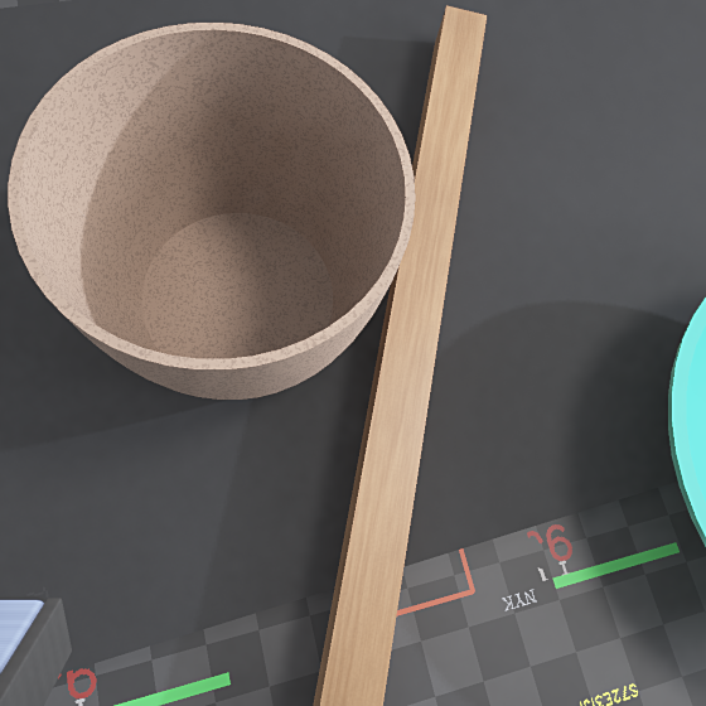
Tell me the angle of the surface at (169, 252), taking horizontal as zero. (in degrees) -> 0°.
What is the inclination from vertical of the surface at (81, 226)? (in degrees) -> 9°.
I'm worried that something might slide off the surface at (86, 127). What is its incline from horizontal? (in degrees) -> 87°.
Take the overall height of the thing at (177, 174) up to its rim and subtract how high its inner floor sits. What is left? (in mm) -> 79 mm.
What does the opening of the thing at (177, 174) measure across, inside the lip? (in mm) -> 100 mm.
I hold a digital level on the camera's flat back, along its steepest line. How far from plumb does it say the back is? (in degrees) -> 71°.
